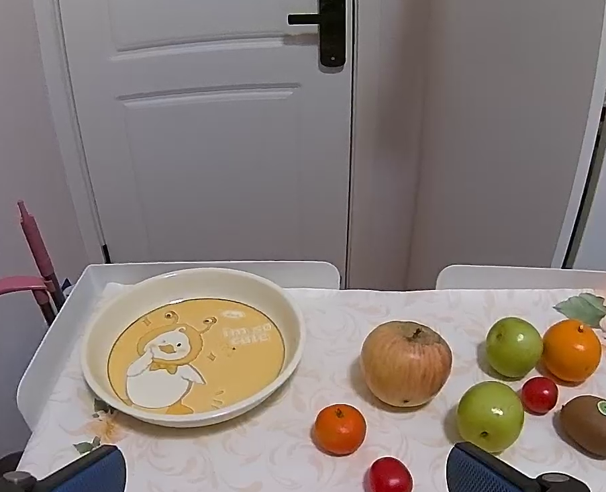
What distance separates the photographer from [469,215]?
37.34 inches

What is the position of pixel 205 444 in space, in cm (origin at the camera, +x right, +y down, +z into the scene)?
(-7.6, 15.1, 35.9)

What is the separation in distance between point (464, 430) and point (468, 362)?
0.337ft

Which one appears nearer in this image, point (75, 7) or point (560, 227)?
point (560, 227)

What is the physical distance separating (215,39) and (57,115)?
0.489 m

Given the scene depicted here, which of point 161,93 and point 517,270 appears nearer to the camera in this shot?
point 517,270

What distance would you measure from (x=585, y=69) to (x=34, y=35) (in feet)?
4.114

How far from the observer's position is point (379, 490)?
1.006 feet

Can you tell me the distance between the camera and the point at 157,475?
0.331 m

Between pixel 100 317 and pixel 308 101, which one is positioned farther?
pixel 308 101

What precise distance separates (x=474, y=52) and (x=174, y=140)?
0.824 m

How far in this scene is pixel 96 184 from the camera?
54.85 inches

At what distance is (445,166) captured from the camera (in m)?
1.104

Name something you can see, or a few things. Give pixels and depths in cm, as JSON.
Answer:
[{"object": "white door", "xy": [213, 72], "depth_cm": 124.3}, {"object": "big red-yellow apple", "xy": [405, 363], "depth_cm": 36.1}, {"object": "kiwi", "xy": [594, 426], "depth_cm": 33.0}]

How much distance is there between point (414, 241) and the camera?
1473mm

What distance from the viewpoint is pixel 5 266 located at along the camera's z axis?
1.042m

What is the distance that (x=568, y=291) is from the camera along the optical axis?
515 mm

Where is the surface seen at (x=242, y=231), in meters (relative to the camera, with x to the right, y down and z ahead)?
(-0.179, -0.045, 1.487)
